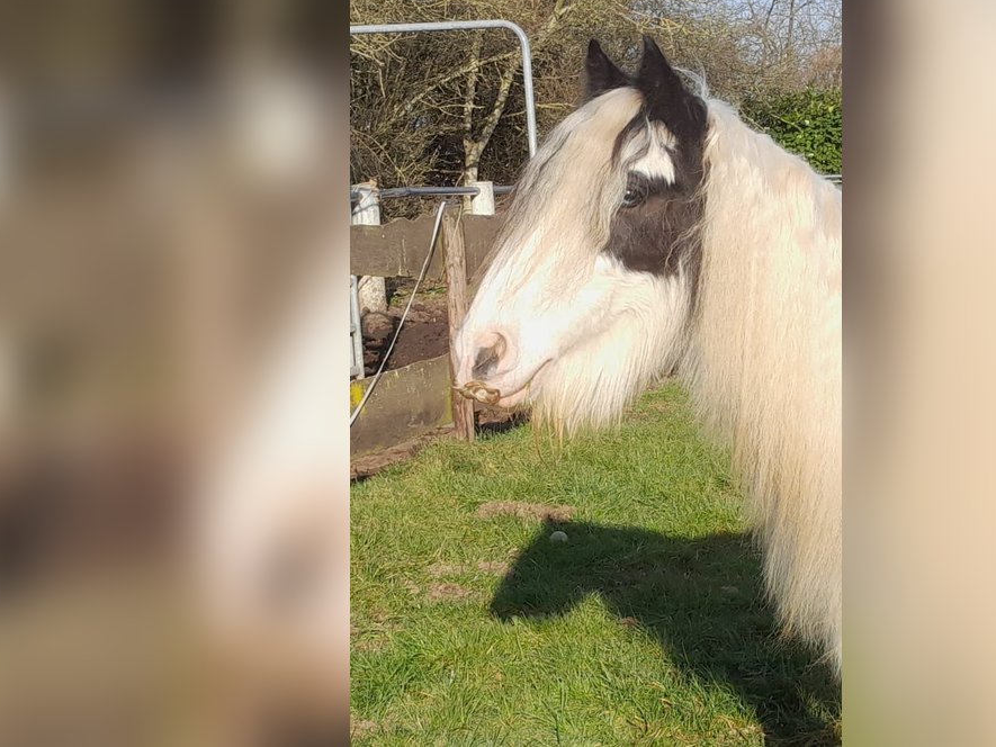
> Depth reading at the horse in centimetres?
About 268cm.
